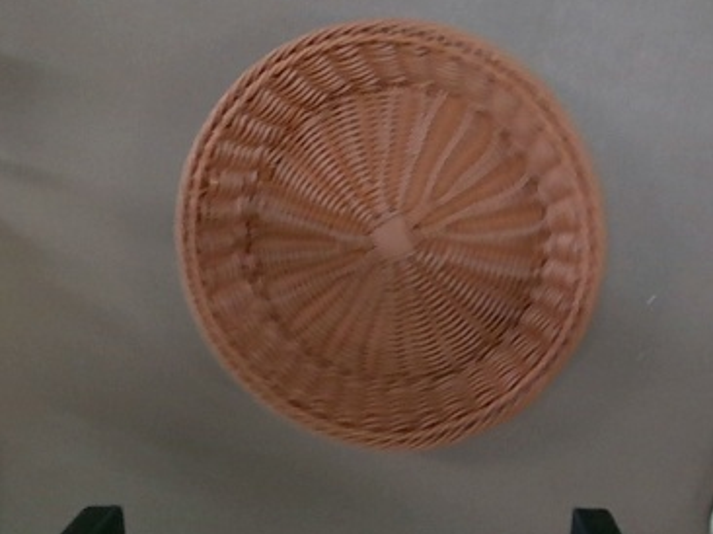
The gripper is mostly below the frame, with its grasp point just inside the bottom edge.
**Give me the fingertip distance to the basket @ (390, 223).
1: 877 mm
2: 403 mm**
2: 403 mm

